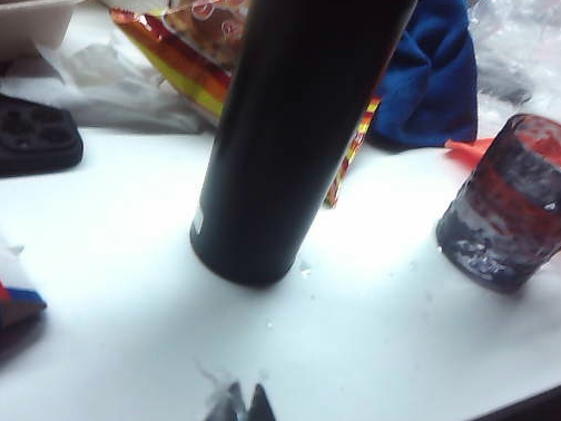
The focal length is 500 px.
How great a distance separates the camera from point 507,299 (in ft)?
1.12

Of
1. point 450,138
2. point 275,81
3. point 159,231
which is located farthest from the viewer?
point 450,138

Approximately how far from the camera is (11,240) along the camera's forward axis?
0.845ft

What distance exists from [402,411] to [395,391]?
0.41 inches

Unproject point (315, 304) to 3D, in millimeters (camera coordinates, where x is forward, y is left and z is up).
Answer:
(286, -20, -53)

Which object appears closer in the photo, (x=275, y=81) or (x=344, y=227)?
(x=275, y=81)

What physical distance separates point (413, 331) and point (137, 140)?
21.5 cm

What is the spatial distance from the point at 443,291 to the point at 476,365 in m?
0.05

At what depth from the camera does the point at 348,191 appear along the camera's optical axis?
375 mm

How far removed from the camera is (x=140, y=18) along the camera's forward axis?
1.104 feet

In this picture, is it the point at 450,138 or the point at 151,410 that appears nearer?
the point at 151,410

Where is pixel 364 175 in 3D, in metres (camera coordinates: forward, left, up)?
(0.397, -0.066, 0.028)

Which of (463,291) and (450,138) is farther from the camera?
(450,138)

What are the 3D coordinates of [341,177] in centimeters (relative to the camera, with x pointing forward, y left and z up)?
(37.4, -4.5, 2.4)

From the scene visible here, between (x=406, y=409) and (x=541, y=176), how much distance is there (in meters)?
0.15

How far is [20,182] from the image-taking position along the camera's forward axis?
0.941 feet

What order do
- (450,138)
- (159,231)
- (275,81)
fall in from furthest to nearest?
(450,138), (159,231), (275,81)

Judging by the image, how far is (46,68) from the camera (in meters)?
0.34

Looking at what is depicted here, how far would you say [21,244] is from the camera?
257mm

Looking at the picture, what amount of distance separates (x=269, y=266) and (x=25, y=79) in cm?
20.2

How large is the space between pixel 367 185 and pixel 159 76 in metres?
0.17

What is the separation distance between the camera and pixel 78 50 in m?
0.36

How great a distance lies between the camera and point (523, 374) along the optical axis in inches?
11.64
